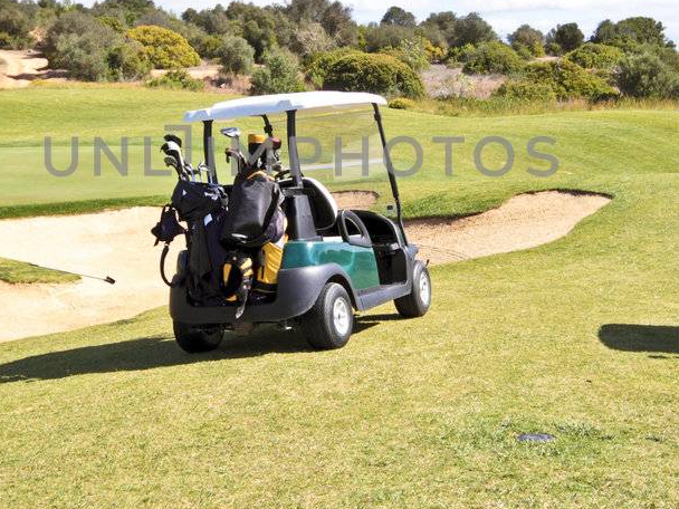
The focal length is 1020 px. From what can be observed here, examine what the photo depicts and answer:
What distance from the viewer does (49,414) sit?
7233mm

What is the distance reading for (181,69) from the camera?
2558 inches

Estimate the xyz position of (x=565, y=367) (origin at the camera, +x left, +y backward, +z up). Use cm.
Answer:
(-171, -793, -84)

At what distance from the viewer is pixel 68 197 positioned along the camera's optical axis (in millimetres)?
21061

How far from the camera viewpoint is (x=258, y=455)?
5878 mm

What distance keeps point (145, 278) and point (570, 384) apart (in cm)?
1088

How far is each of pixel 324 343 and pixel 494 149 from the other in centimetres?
1908

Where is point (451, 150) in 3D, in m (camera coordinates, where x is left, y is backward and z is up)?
(-2.98, -27.14, 2.82)

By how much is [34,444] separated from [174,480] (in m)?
1.36

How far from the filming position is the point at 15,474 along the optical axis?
19.2ft

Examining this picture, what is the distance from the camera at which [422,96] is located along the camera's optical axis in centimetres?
5365

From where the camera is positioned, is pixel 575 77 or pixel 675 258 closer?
pixel 675 258

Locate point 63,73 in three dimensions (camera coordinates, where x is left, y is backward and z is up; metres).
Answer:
(17.84, -64.00, 11.71)

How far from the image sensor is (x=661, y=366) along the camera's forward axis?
803 cm

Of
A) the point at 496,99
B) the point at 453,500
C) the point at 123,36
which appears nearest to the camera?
the point at 453,500

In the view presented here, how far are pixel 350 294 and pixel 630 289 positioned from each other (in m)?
4.46

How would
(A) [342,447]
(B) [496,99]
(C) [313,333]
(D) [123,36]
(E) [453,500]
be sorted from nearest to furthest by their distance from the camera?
(E) [453,500], (A) [342,447], (C) [313,333], (B) [496,99], (D) [123,36]

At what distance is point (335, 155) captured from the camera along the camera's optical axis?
35.2 feet

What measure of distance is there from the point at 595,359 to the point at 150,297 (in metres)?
9.16

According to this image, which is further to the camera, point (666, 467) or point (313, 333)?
point (313, 333)

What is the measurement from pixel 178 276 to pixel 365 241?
2098 mm

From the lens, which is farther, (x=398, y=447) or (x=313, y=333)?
(x=313, y=333)

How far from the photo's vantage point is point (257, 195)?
8620 millimetres
